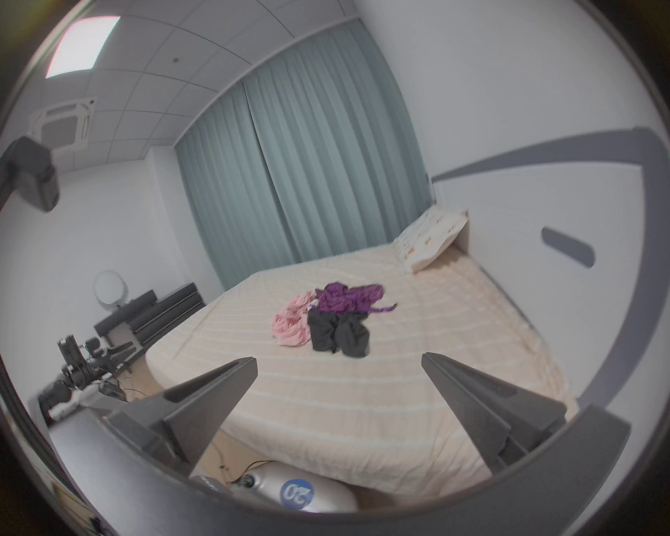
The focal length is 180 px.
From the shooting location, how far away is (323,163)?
1680 millimetres

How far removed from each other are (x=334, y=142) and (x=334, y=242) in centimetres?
104.0

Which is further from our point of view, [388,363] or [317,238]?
[317,238]

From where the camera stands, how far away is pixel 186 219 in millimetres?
2419

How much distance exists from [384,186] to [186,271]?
309.5 centimetres

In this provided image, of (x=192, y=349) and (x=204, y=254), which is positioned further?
(x=204, y=254)

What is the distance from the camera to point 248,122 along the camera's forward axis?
5.537ft

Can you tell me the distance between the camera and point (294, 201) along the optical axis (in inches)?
75.80

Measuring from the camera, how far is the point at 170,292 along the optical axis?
2.27 meters

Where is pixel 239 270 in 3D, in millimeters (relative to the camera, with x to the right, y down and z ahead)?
(-1482, 30, 2633)

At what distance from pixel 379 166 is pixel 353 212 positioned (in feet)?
1.73

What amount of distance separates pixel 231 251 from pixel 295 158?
1.69 metres

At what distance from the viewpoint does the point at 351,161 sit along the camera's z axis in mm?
1598

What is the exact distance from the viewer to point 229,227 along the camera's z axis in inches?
93.24

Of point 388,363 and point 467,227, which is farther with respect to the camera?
point 467,227

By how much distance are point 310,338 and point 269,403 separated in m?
0.26

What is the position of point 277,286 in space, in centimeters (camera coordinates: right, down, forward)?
(-43.8, 13.8, 134.9)

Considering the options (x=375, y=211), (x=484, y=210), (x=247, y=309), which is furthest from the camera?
(x=375, y=211)

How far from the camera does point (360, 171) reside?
1.62 metres

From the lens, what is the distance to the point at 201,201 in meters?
2.36

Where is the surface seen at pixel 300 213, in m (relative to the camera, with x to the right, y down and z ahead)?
(-0.373, -0.610, 1.957)

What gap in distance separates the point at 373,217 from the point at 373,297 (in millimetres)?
1205

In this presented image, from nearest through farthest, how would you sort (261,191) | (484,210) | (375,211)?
(484,210) < (375,211) < (261,191)
